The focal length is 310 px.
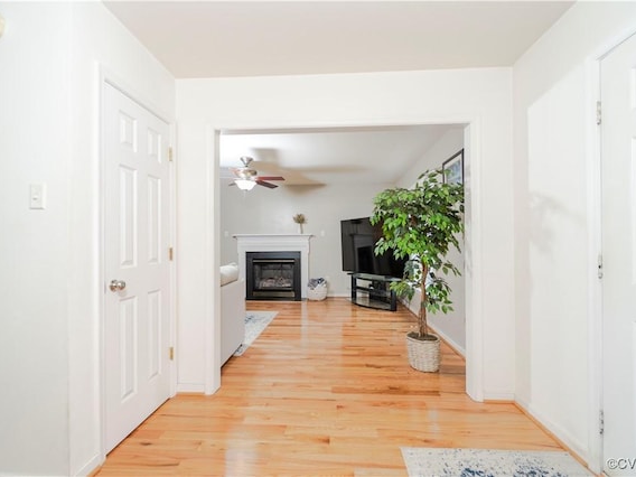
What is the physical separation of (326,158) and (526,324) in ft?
11.5

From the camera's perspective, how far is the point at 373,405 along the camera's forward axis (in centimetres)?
220

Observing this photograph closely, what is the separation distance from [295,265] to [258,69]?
469 cm

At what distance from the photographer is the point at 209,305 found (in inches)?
93.0

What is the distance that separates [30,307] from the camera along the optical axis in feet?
4.70

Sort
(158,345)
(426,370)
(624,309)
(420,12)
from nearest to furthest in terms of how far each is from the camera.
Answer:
1. (624,309)
2. (420,12)
3. (158,345)
4. (426,370)

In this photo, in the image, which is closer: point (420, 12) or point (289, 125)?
point (420, 12)

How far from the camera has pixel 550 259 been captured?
1.88 meters

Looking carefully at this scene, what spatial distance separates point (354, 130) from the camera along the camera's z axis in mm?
2467

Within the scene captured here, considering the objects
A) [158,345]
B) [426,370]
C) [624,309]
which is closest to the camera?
[624,309]

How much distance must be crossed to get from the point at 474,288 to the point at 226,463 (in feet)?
6.37

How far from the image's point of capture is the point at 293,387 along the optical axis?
2471 millimetres

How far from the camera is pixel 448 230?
2.52 metres

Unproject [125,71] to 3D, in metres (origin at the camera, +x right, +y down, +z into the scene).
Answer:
(-1.13, -0.98, 1.83)

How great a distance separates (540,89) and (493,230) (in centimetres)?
94

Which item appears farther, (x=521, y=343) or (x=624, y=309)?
(x=521, y=343)

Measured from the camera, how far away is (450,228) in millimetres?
2509

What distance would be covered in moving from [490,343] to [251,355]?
219 centimetres

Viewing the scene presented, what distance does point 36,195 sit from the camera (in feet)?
4.69

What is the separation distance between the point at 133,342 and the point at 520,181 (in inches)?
107

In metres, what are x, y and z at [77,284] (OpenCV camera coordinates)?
(-1.13, 0.22, 1.47)

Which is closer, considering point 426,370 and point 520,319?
point 520,319

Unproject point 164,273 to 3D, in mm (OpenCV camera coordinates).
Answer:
(-1090, 250, 2209)
